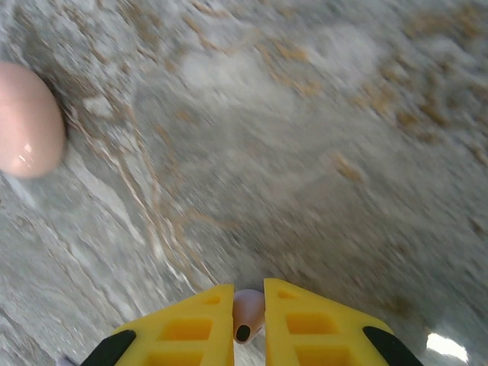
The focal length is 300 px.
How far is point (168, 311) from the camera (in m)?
0.072
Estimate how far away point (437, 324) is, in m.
0.074
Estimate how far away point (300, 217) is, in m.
0.085
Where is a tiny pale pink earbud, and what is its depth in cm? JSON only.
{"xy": [245, 314], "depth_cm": 8.9}
